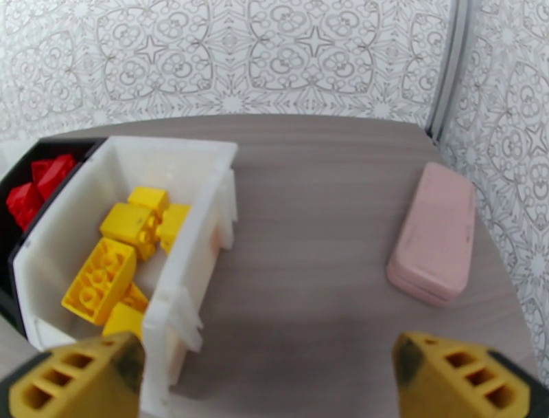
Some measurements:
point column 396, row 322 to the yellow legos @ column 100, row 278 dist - 217 mm
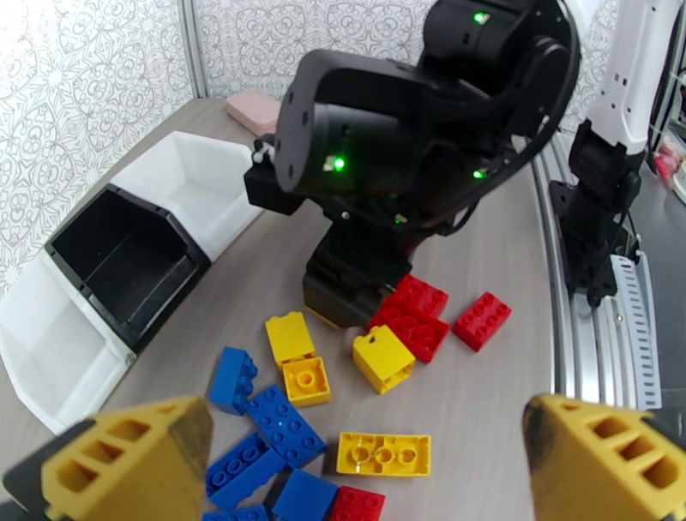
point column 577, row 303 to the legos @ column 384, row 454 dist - 250 mm
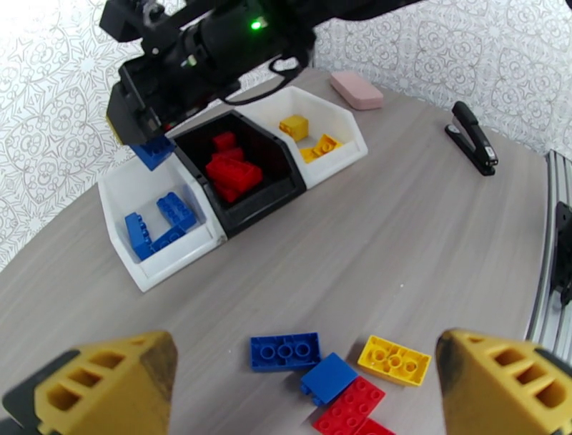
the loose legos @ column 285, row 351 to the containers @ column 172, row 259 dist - 156 mm
